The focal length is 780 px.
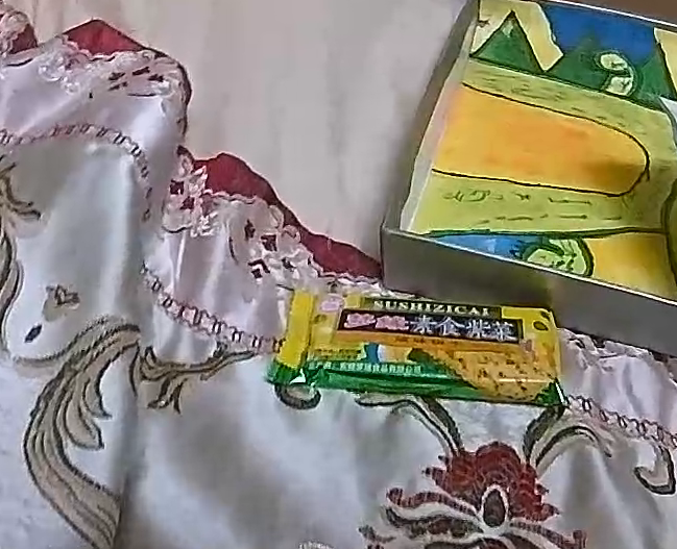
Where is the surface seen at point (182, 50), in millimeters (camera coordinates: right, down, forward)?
(-79, -120, 393)

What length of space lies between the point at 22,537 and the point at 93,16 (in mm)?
312

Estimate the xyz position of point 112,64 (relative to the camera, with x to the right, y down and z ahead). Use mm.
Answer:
(-102, -101, 341)

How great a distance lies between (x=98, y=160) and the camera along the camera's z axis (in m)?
0.282

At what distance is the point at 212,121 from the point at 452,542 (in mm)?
235

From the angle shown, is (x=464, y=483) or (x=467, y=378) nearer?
(x=464, y=483)

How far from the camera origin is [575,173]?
15.38 inches

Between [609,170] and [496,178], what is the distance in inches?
2.57

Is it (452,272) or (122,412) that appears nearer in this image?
(122,412)

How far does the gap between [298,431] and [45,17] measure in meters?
0.278

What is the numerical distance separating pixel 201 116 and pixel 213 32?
6.1 cm

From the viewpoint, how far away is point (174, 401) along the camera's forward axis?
265 mm

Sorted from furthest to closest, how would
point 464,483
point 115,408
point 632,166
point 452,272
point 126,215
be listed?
point 632,166 → point 452,272 → point 126,215 → point 464,483 → point 115,408

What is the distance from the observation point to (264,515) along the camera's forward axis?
22.9 cm

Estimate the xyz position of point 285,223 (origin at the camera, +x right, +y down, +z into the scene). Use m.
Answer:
(-0.023, -0.023, 0.347)

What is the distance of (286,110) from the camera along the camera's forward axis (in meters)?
0.388

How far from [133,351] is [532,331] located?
0.490 feet

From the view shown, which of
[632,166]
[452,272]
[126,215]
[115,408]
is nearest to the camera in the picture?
[115,408]

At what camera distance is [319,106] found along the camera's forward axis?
39.6 centimetres

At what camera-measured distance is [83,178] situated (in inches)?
10.81

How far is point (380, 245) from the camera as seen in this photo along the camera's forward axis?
324 mm

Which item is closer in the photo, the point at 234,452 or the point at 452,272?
the point at 234,452

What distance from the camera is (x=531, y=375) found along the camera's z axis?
0.272 metres
